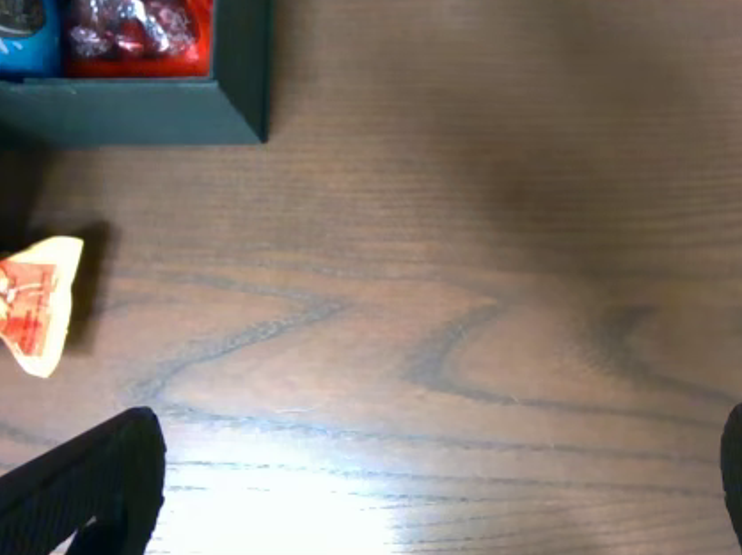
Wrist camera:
How far forward is the box @ (55, 112), measured from the fingertips along where the gripper points, in mm?
~184 mm

Camera view: the yellow packet @ (7, 302) left or right of the gripper?
Left

Operator check: the blue mint packet @ (4, 11) left or right of TCP?
Left

How much reach is still needed along the approach axis to get level with the blue mint packet @ (4, 11), in mm?
~188 mm

Test item: indicate whether the box @ (55, 112) is located left or right of the gripper.
Left

Measured only along the gripper's pointing direction, how far away from the fingertips is the yellow packet @ (7, 302), in mm?
~153 mm

